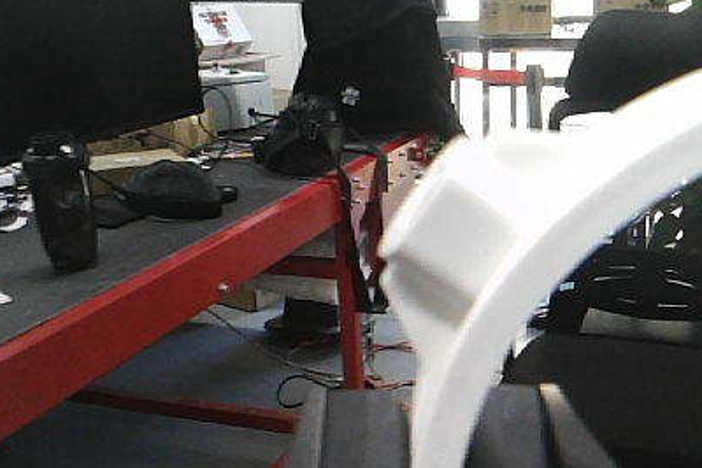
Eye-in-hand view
**Question:** Seen in the photo, is the wider collar @ <467, 219> positioned left or right of the dark bottle @ <62, 202>?
**Answer:** right

**Question:** Would a robot that picked up the wider collar @ <467, 219> and carried it to the monitor @ <83, 51> need to move it farther from the camera or closer to the camera?
**Answer:** farther

**Question:** In this photo, with respect to the monitor @ <83, 51>, does the wider collar @ <467, 219> appear left or right?
**Answer:** right

**Question:** In this photo, would you say the monitor @ <83, 51> is down or up from the dark bottle @ <62, 202>?
**Answer:** up

**Question:** Against the dark bottle @ <62, 202> as a reference, what is the depth of the wider collar @ <467, 219> relative to the camera? Answer farther or closer.
**Answer:** closer

